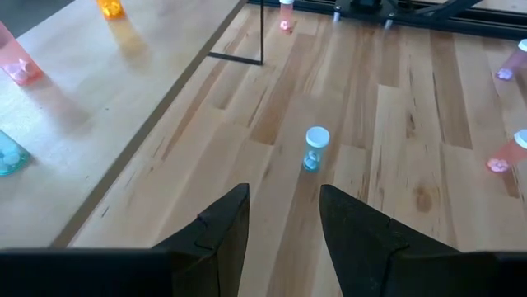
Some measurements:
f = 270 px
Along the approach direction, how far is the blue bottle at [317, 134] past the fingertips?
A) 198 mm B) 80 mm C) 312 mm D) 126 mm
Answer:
A
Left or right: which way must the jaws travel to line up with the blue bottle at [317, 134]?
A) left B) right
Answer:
B
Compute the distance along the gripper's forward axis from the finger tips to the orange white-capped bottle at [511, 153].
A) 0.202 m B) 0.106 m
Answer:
A
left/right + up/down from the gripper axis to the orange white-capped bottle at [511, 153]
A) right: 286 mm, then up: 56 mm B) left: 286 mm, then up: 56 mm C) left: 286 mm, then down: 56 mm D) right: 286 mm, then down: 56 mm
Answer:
D
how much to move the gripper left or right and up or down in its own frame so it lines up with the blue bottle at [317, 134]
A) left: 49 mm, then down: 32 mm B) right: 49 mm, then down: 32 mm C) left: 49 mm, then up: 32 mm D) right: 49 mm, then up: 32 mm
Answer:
B
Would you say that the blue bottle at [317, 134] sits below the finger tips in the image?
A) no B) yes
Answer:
A
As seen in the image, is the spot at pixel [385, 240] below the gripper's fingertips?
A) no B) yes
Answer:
B
